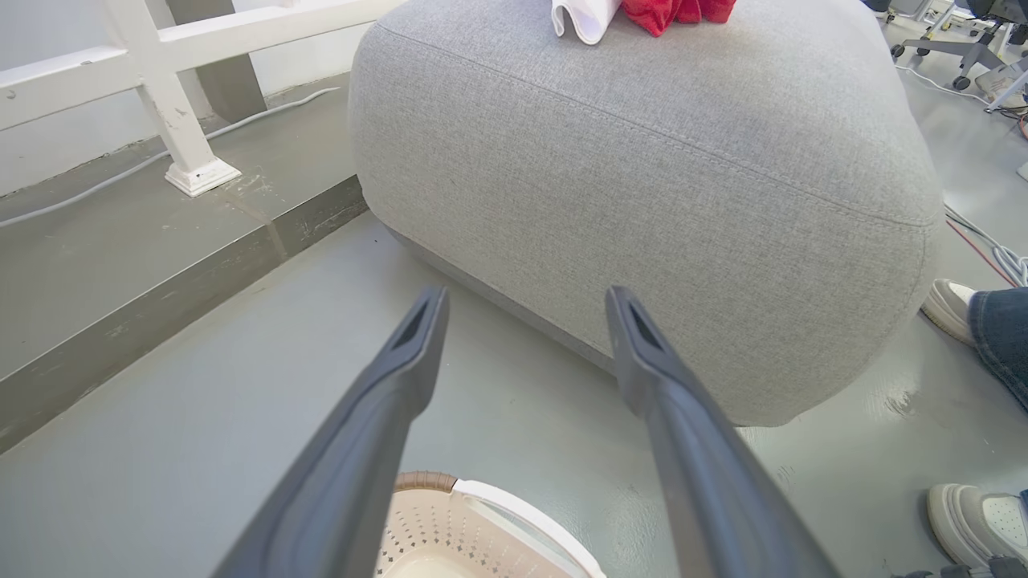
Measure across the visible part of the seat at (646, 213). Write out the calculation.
Actual size: about 51.0 cm
Endpoints: (373, 213), (942, 213)
Apparent size = 942 - 373 = 569 px
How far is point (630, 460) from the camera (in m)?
0.432
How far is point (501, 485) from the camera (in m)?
0.396
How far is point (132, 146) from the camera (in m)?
0.594
